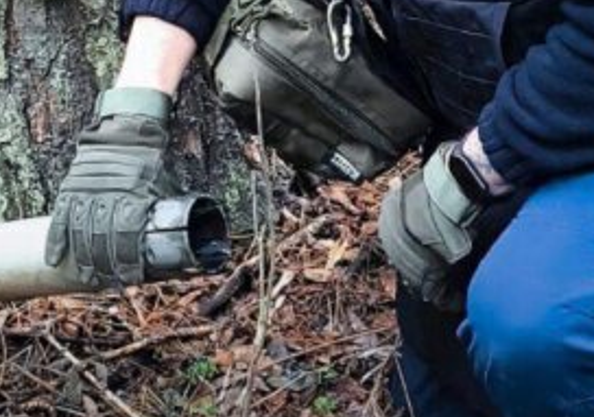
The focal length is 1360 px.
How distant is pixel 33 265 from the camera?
8.40 feet

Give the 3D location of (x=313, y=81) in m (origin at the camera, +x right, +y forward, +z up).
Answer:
(0.03, 2.59, 0.24)

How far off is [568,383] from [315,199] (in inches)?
53.1

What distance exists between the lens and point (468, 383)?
285cm

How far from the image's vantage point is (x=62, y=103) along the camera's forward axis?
317 centimetres

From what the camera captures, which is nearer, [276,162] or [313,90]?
[313,90]

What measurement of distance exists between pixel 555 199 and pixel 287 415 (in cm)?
98

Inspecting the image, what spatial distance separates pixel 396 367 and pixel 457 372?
0.22 m

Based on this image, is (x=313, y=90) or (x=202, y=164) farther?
(x=202, y=164)

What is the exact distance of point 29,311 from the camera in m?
3.15

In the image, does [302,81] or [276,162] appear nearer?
[302,81]

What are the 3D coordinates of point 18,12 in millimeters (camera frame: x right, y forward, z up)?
(-642, 3088, 452)

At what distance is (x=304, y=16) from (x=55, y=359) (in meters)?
1.00

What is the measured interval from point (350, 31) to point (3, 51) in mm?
944

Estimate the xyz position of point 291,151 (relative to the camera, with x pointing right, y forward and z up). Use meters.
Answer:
(-0.01, 2.70, 0.11)

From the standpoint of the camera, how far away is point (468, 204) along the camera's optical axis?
231 cm

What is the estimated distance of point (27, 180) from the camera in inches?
127

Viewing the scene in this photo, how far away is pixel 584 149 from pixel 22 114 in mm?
1479

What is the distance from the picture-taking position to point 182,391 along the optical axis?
3.00m

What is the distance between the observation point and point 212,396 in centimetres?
298

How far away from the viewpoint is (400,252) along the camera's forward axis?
2406mm
